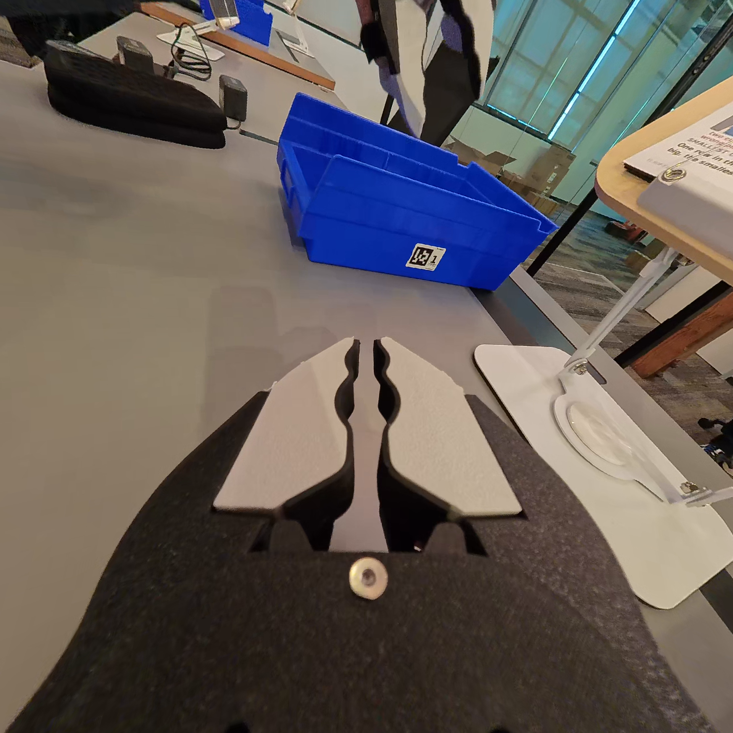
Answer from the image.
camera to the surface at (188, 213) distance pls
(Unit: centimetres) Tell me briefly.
The depth of the surface at (188, 213) is 30.3 cm.
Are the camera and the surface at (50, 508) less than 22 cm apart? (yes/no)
Yes
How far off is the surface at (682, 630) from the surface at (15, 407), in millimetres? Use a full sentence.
The direct distance between the surface at (15, 407) and the surface at (682, 630) works out to 390 mm.
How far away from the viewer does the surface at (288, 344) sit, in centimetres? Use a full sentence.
The camera is separated from the surface at (288, 344) by 23.5 cm.
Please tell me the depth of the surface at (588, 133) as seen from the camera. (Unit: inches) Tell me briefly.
The surface at (588, 133) sits 195.2 in from the camera.
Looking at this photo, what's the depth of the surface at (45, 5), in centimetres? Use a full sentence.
Along the camera's viewing axis, the surface at (45, 5) is 20.6 cm out.
